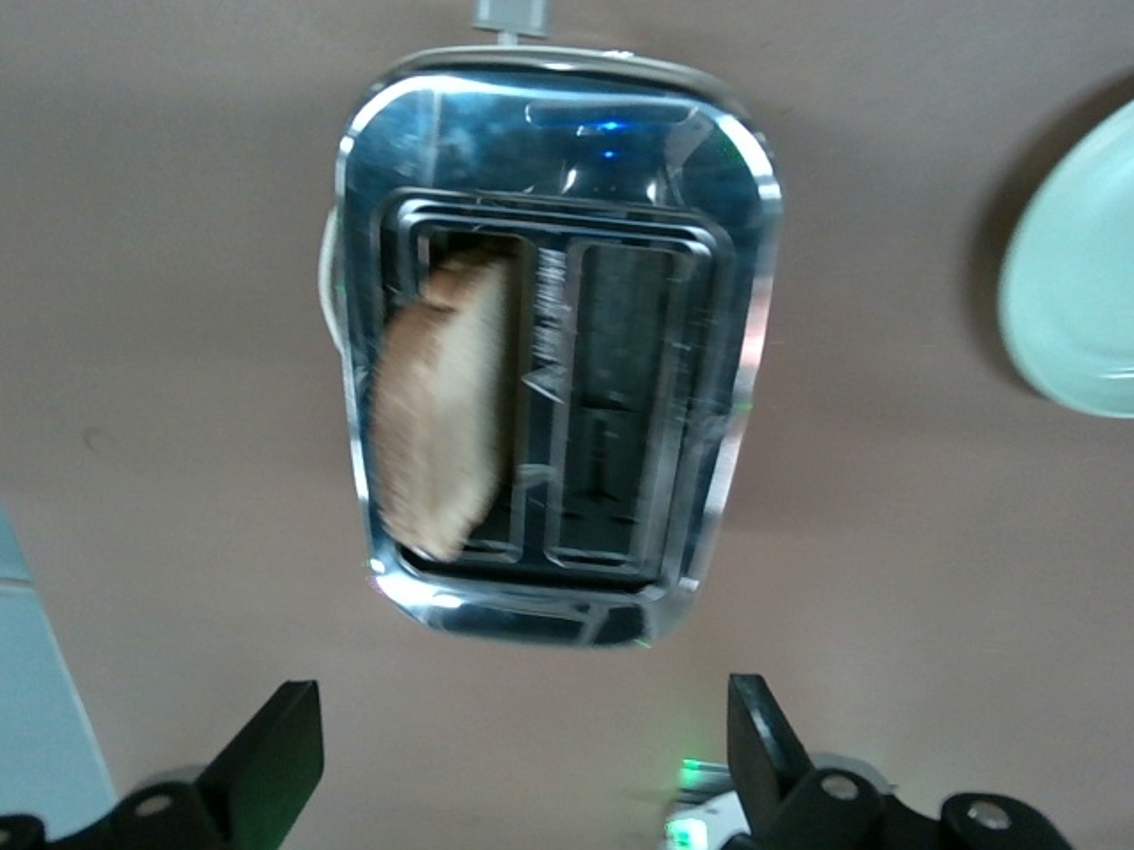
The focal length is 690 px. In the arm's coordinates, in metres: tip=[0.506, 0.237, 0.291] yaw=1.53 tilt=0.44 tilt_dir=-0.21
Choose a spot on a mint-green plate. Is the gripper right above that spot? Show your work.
Mint-green plate: at (1069, 264)
Spot straight below the gripper: (568, 440)
Gap right in the picture ≈ 0.274 m
Gap up in the picture ≈ 0.022 m
Picture right, in the arm's axes = (cos(yaw), sin(yaw)) = (cos(1.53), sin(1.53)) = (0.041, 0.999)
Picture up, in the arm's axes = (-sin(yaw), cos(yaw)) = (-0.999, 0.041)
Move = gap right · picture right + gap up · picture up = 0.274 · (0.041, 0.999) + 0.022 · (-0.999, 0.041) = (-0.011, 0.275) m
New position = tip + move = (0.506, 0.237) + (-0.011, 0.275) = (0.495, 0.512) m
Distance to move = √((-0.011)² + 0.275²) = 0.275 m
Lined up (within 0.02 m)? 0.275 ≥ 0.02, so no
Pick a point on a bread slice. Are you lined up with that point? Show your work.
Bread slice: at (447, 376)
Spot straight below the gripper: (568, 440)
Gap right in the picture ≈ -0.038 m
Gap up in the picture ≈ 0.039 m
Picture right, in the arm's axes = (cos(yaw), sin(yaw)) = (cos(1.53), sin(1.53)) = (0.041, 0.999)
Picture up, in the arm's axes = (-sin(yaw), cos(yaw)) = (-0.999, 0.041)
Move = gap right · picture right + gap up · picture up = -0.038 · (0.041, 0.999) + 0.039 · (-0.999, 0.041) = (-0.041, -0.036) m
New position = tip + move = (0.506, 0.237) + (-0.041, -0.036) = (0.465, 0.201) m
Distance to move = √((-0.041)² + (-0.036)²) = 0.055 m
Lined up (within 0.02 m)? 0.055 ≥ 0.02, so no
